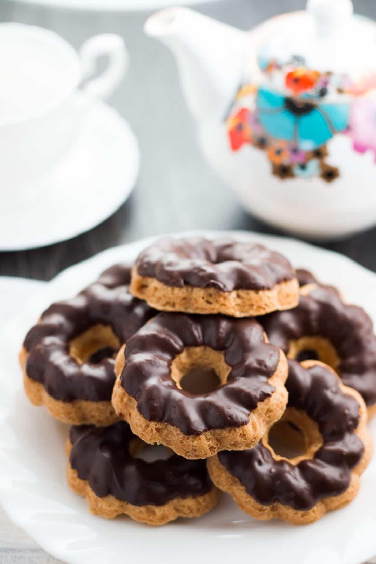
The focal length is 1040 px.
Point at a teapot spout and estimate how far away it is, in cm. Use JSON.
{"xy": [202, 57], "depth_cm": 52.1}
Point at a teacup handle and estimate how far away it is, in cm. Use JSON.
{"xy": [112, 66], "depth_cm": 59.5}
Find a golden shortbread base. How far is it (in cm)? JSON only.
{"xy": [209, 436], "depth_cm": 40.3}
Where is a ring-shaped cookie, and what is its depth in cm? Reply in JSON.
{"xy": [203, 411], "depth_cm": 40.3}
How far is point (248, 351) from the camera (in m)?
0.425
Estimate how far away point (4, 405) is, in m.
0.471
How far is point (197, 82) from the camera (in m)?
0.529
